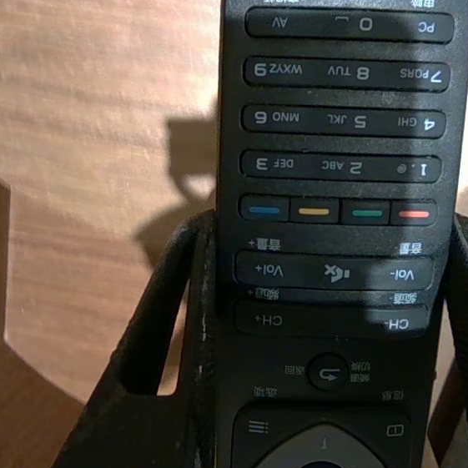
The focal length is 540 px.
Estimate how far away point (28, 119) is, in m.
0.239
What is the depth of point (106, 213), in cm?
24.5
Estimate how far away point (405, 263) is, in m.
0.089
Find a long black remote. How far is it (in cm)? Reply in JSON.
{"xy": [348, 3], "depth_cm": 8.6}
